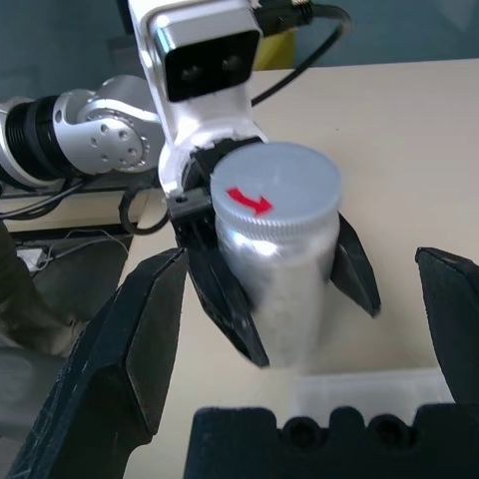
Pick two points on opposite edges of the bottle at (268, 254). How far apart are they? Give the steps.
Physical span ≈ 4.8 cm
Edges: (222, 254), (334, 254)
Span in the image = 334 − 222 = 112 px
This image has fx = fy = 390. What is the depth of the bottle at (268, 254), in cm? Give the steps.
Depth = focal length × physical span / span in the image = 390 × 4.8 / 112 = 16.7 cm
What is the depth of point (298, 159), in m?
0.166
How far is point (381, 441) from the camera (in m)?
0.062
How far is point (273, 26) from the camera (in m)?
0.182
